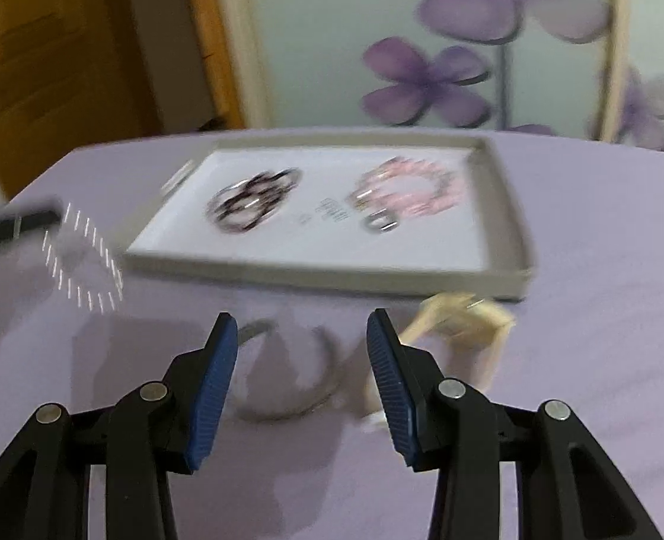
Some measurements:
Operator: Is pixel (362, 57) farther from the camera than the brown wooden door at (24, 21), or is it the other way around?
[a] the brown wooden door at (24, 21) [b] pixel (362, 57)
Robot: a
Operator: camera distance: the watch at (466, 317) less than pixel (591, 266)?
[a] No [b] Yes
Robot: b
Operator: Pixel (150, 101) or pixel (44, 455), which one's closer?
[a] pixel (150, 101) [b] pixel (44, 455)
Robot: b
